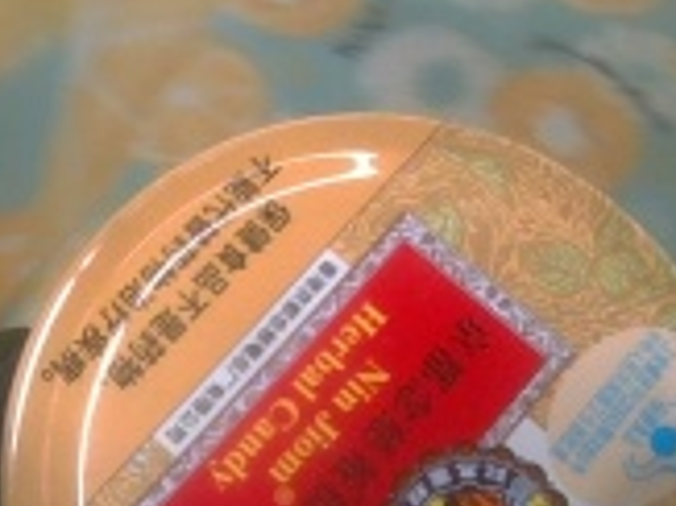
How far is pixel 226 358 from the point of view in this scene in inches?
2.89

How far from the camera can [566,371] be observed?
76mm

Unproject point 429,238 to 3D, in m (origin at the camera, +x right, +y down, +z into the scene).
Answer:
(0.008, -0.001, 0.078)

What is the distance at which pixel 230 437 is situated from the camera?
0.071 metres

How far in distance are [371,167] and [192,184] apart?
0.016 m

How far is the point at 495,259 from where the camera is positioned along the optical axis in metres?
0.078

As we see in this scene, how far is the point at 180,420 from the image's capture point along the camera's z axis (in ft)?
0.232

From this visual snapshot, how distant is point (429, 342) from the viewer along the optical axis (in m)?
0.075

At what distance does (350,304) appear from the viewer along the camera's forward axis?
0.249ft

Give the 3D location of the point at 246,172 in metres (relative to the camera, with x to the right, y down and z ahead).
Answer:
(-0.008, -0.007, 0.081)

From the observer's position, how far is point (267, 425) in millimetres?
72

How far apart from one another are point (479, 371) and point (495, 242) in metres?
0.011

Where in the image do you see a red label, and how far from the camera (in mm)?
(383,462), 72 mm
